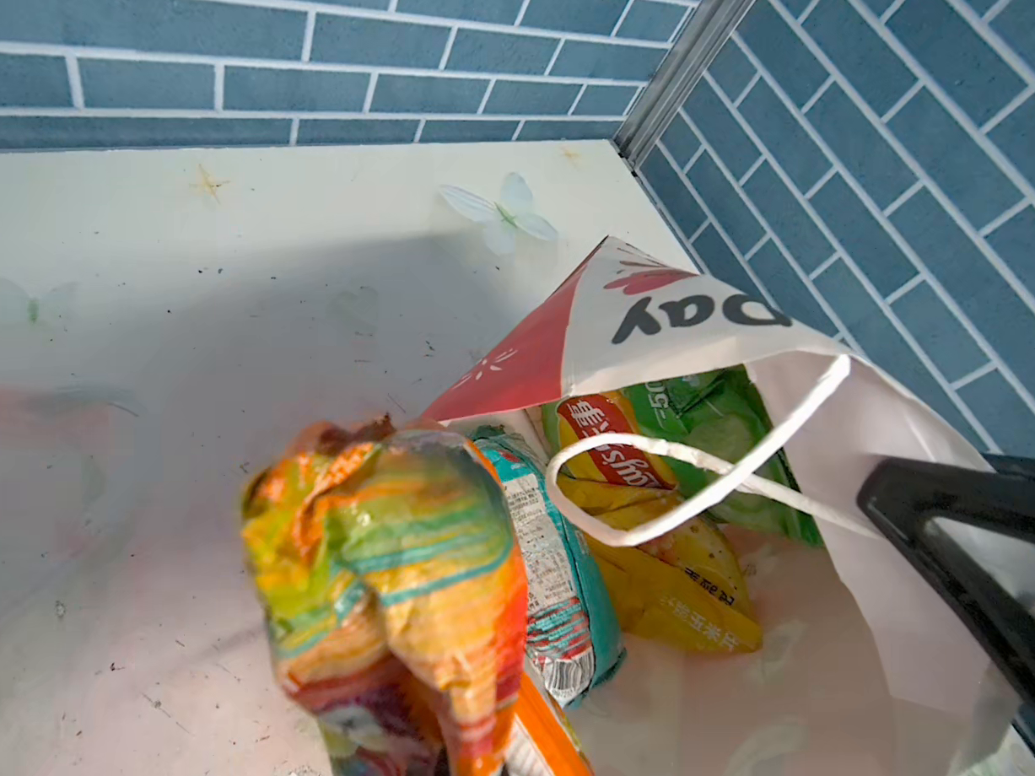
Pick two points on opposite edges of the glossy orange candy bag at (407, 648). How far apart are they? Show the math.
True size: about 3.6 cm
Opposite edges: (278, 682), (527, 618)
Size in the image = sqrt((527 - 278)^2 + (682 - 618)^2) = 257 px
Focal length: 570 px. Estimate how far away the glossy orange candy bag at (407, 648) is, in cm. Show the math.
Depth = focal length * true size / size in the image = 570 * 3.6 / 257 = 8.0 cm
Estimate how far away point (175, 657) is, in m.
0.282
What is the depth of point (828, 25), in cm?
52.6
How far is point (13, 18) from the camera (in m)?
0.333
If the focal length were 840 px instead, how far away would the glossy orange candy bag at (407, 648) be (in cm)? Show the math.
Depth = focal length * true size / size in the image = 840 * 3.6 / 257 = 11.8 cm
